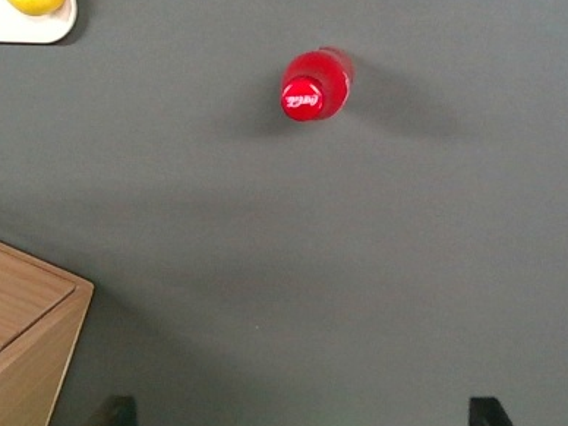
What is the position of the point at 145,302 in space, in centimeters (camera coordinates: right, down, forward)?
(-15.4, 10.0, 64.7)

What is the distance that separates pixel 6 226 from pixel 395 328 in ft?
1.448

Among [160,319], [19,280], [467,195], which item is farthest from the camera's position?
[160,319]

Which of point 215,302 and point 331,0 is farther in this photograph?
point 215,302

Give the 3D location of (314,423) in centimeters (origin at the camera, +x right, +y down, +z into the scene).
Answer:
(3.6, 25.1, 66.8)

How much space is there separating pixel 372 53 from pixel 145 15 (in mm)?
218

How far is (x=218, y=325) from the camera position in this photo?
644 millimetres

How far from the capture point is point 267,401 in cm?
66.7

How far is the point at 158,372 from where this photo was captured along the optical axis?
67.5cm

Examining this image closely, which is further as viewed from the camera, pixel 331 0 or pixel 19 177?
pixel 19 177

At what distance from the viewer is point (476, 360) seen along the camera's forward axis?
611 millimetres

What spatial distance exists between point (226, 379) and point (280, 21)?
404 mm

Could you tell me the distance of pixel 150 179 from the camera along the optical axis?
599mm

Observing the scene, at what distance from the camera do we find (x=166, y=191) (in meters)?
0.600

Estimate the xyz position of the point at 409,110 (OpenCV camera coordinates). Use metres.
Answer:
(0.121, -0.099, 0.536)

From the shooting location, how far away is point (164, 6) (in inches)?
21.27

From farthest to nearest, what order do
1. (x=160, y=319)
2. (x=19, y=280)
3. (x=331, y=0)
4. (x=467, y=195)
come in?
(x=160, y=319) → (x=19, y=280) → (x=467, y=195) → (x=331, y=0)

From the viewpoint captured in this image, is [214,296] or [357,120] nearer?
[357,120]

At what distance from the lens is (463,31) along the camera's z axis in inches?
19.89

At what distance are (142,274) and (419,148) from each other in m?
0.329

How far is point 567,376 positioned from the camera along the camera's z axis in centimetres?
60.2

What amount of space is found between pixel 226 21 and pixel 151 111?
118 mm

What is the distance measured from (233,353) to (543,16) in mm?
476
